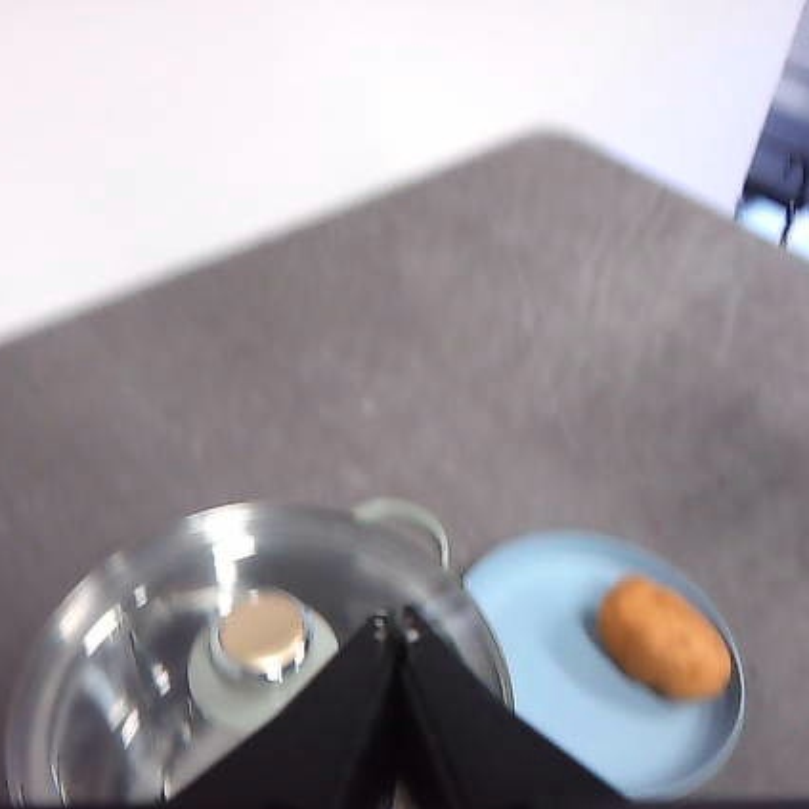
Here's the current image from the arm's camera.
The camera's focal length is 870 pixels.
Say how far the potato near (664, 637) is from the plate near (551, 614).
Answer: It comes to 9.0 cm.
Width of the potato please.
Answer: It's about 6.6 cm across.
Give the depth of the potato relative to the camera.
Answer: Close to 57.0 cm.
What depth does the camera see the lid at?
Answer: I'd say 47.5 cm.
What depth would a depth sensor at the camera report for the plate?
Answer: Roughly 63.5 cm.
